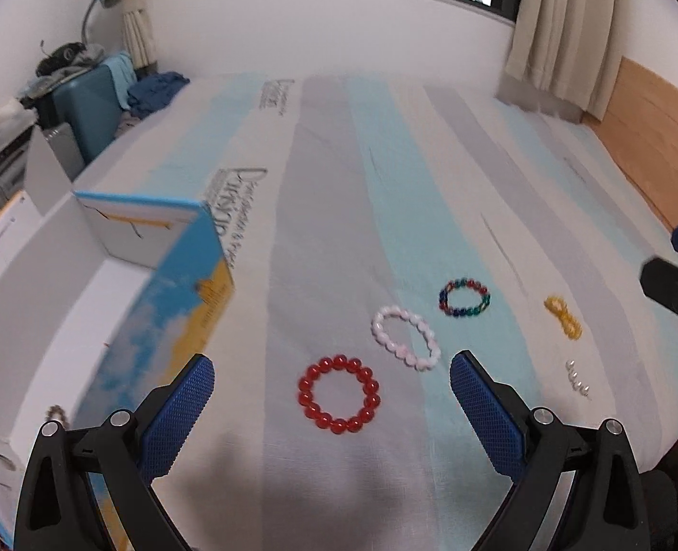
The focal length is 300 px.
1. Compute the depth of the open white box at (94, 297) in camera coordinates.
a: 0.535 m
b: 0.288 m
b
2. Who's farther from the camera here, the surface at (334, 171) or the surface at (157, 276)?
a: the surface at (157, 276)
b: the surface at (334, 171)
b
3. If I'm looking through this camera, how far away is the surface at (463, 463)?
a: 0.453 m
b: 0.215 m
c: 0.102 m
b
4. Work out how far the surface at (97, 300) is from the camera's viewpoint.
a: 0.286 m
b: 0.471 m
a
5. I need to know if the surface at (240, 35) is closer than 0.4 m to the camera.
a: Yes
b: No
b
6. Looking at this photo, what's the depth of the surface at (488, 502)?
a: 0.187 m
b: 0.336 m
a
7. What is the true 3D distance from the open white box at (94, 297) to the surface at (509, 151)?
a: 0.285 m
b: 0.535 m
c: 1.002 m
c
